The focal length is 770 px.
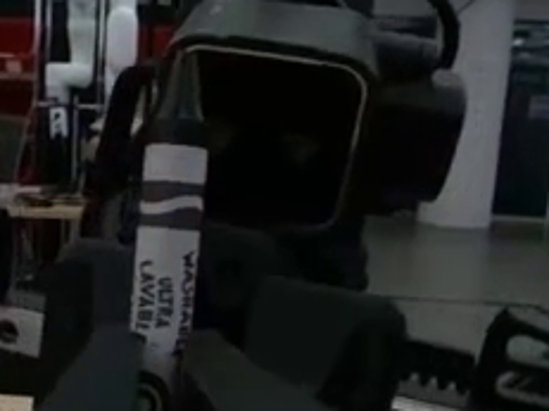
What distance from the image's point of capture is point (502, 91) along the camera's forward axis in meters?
5.706

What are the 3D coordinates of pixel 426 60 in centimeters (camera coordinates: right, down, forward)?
(3.4, -3.4, 19.7)

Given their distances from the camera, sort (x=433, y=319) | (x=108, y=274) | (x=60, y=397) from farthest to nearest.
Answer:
1. (x=433, y=319)
2. (x=108, y=274)
3. (x=60, y=397)

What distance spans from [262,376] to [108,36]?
2.370 m

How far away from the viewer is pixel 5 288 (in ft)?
0.609

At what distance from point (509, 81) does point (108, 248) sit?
584.7 centimetres

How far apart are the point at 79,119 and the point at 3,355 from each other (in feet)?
8.198

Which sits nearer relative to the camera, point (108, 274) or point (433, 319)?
point (108, 274)

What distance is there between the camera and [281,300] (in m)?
0.164

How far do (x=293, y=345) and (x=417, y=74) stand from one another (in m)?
0.075

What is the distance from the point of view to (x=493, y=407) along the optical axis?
0.186 m

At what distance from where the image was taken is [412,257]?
16.642 feet

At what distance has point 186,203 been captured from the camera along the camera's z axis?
0.334 ft

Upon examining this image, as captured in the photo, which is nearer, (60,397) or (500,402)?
(60,397)

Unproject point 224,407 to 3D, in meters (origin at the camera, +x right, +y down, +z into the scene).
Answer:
(-0.005, 0.021, 0.081)

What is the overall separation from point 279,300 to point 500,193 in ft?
18.955

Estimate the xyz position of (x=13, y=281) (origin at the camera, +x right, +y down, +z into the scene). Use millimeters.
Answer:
(-70, 21, 199)

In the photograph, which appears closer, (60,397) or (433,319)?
(60,397)

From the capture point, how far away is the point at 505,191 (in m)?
5.747

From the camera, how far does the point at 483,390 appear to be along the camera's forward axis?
186mm

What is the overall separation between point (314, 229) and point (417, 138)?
1.26 inches

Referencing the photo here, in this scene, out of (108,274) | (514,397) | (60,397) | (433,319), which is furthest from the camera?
(433,319)

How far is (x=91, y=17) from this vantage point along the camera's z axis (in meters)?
2.374
